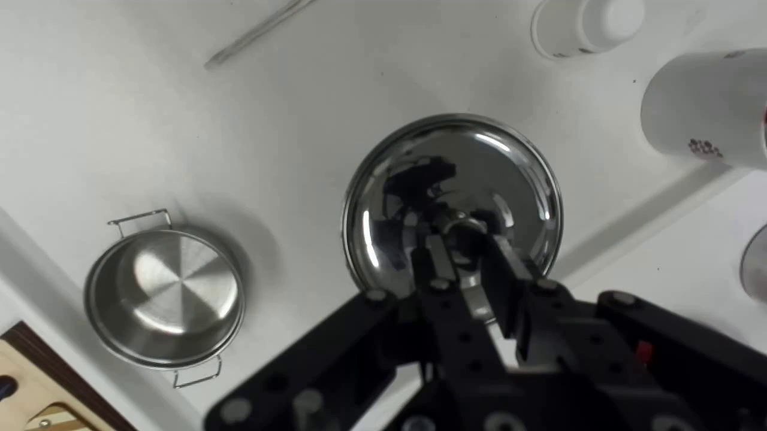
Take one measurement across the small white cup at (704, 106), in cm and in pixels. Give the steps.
Real span: about 7.6 cm
Edge pixels: (704, 53), (704, 158)
Apparent span = 158 - 53 = 105 px
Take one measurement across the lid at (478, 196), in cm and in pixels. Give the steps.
Real span: about 9.3 cm
Edge pixels: (342, 219), (556, 183)
Apparent span = sqrt((556 - 342)^2 + (219 - 183)^2) = 217 px
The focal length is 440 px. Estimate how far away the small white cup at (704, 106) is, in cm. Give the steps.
Depth = focal length * real span / apparent span = 440 * 7.6 / 105 = 31.8 cm
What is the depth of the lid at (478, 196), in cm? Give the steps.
Depth = focal length * real span / apparent span = 440 * 9.3 / 217 = 18.9 cm
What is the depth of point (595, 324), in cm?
10.4
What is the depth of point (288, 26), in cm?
29.2
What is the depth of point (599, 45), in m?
0.279
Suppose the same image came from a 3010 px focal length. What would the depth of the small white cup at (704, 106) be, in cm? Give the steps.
Depth = focal length * real span / apparent span = 3010 * 7.6 / 105 = 217.9 cm
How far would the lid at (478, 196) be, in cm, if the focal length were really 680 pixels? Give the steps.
Depth = focal length * real span / apparent span = 680 * 9.3 / 217 = 29.1 cm
